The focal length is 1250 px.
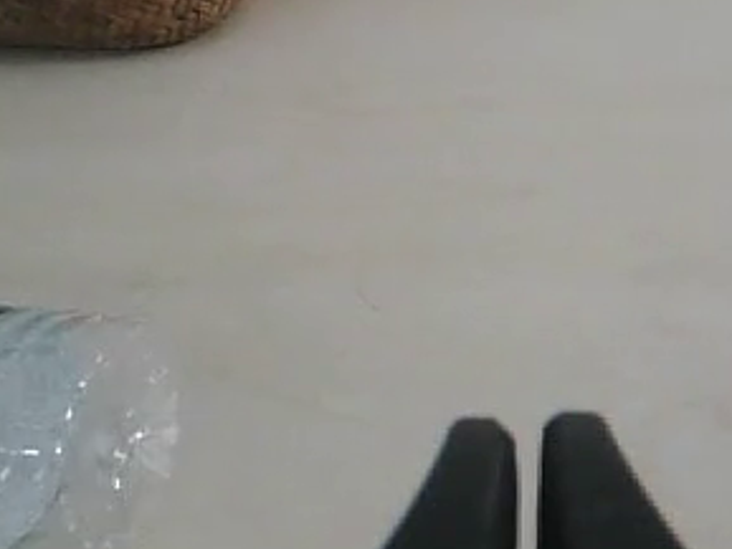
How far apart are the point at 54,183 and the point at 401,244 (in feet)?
0.47

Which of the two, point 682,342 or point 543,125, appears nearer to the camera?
point 682,342

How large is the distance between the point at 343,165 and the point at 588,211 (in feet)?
0.31

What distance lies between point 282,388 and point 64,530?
0.223ft

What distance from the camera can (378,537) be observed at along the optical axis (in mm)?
327

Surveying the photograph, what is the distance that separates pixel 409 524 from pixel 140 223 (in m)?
0.37

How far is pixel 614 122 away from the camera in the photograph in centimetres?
44.6

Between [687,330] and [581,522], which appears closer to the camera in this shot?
[581,522]

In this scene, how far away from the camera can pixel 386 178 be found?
0.44 meters

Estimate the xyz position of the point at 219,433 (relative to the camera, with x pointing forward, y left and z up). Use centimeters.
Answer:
(36.6, 4.0, -4.4)

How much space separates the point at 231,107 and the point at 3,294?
0.12 meters

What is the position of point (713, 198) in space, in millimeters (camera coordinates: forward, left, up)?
(402, -114, 25)

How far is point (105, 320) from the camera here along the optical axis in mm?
386

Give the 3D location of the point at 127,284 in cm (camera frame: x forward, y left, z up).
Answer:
(42.6, 7.7, -0.3)

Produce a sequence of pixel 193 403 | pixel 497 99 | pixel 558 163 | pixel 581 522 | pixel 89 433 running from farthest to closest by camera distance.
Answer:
pixel 497 99, pixel 558 163, pixel 193 403, pixel 89 433, pixel 581 522

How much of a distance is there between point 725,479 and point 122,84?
313 millimetres

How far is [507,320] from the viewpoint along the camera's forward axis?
0.38 meters

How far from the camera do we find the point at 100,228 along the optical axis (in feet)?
1.48

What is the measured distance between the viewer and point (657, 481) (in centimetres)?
32.1

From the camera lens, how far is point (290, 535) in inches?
13.12

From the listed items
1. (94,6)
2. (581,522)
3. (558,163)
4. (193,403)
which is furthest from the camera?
(94,6)

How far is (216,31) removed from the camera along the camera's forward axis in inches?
21.69

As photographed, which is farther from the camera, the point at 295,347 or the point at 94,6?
the point at 94,6
